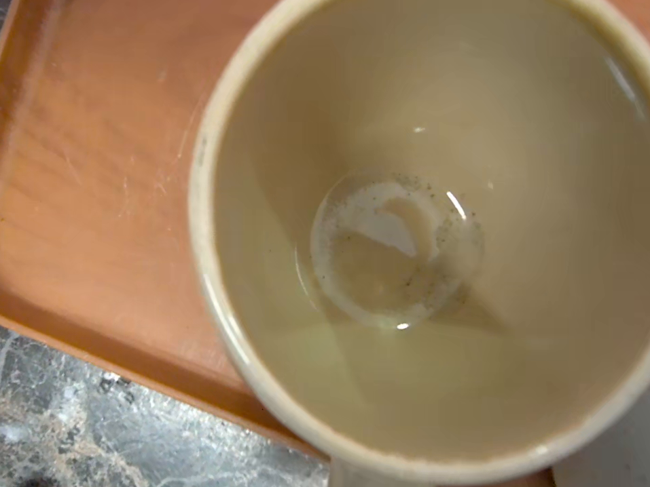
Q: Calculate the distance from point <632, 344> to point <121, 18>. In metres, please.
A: Looks like 0.188 m.
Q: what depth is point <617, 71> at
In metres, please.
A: Estimated at 0.082 m.
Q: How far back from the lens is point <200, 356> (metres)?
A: The depth is 0.163 m.
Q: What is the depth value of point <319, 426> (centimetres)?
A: I'd say 7.5 cm.
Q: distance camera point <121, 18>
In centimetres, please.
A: Somewhere near 17.5 cm.
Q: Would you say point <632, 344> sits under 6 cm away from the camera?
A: no
